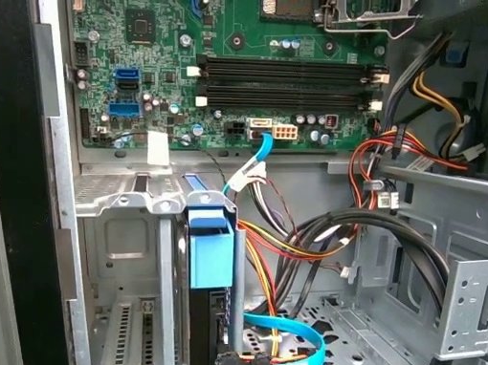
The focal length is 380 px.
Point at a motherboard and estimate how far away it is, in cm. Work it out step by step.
Position in the image: (212, 74)
Endpoints: (74, 76), (387, 76)
Apparent span = 387 - 74 = 313 px
True span: about 23.9 cm
Depth = focal length * true span / apparent span = 380 * 23.9 / 313 = 29.0 cm
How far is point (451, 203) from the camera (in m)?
0.248
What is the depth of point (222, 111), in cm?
29.8
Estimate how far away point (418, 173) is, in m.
0.269
